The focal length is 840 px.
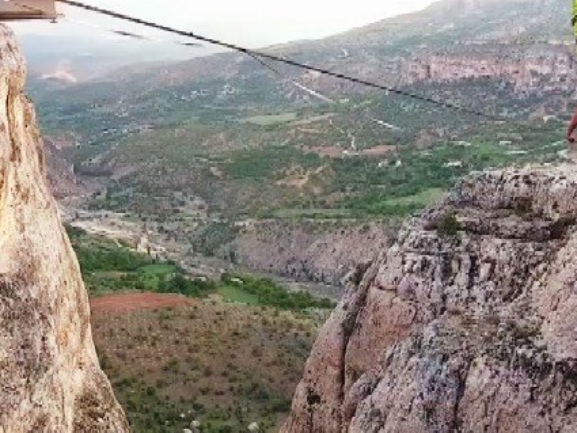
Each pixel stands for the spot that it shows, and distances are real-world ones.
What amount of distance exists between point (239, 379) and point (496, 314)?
33.3 m

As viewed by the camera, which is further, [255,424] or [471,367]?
[255,424]

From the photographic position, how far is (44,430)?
16548 mm

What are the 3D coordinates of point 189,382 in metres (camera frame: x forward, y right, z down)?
(46.23, -5.35, 9.06)

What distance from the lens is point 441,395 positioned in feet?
45.9

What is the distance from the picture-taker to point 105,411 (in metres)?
21.1

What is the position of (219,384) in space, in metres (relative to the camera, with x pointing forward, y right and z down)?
(46.15, -3.72, 9.21)

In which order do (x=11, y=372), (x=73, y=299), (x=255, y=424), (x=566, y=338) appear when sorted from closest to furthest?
1. (x=566, y=338)
2. (x=11, y=372)
3. (x=73, y=299)
4. (x=255, y=424)

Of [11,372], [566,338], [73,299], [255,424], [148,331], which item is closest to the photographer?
[566,338]

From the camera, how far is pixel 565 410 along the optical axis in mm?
12517

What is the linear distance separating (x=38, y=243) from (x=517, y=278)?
1072cm

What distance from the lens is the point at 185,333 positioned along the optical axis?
170ft

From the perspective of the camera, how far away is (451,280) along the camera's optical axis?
52.1ft

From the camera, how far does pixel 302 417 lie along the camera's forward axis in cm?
1891

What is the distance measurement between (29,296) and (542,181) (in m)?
10.6

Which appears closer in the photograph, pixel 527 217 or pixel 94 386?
pixel 527 217

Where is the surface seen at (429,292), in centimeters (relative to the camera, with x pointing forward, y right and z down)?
(1614, 276, 148)

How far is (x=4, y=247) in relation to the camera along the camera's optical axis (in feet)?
57.0

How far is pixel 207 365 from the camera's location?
47831 mm

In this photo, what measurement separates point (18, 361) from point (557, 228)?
10.3 m

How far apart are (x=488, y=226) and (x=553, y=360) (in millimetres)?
3768

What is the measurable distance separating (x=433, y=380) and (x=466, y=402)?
70 centimetres
